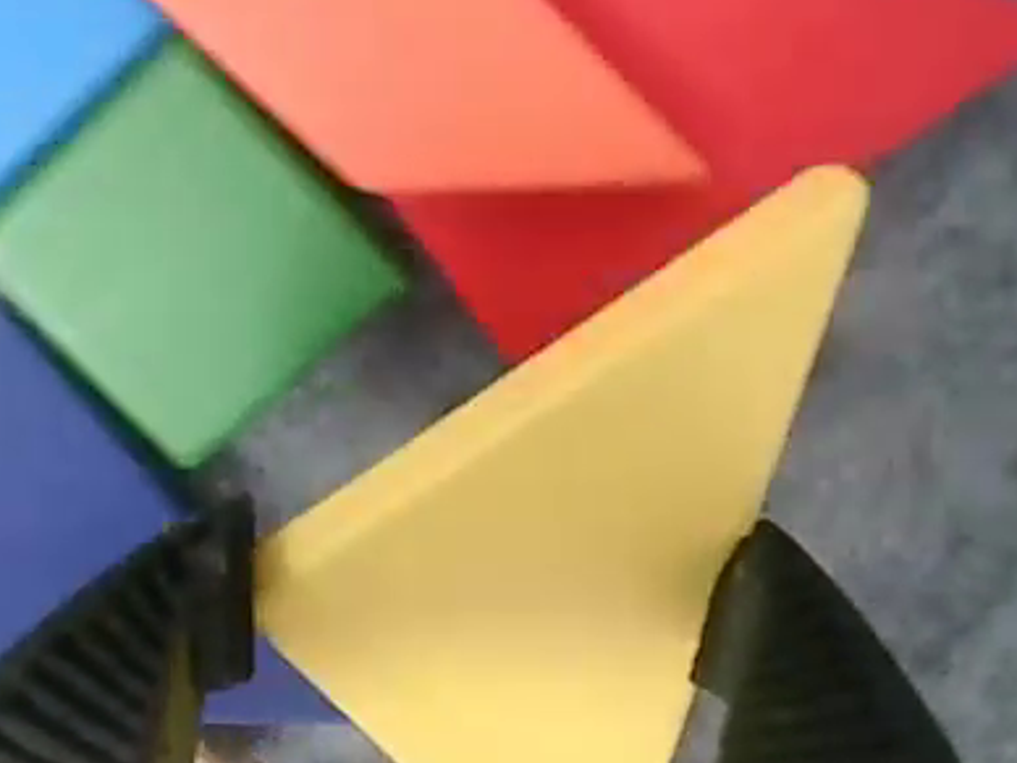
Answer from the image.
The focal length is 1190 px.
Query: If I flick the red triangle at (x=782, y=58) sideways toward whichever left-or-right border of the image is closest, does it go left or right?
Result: right
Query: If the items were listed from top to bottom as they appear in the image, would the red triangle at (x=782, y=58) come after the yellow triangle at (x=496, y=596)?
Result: no
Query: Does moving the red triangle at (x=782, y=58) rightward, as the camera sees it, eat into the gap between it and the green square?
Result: no
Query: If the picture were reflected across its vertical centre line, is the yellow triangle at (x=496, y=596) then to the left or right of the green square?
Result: left
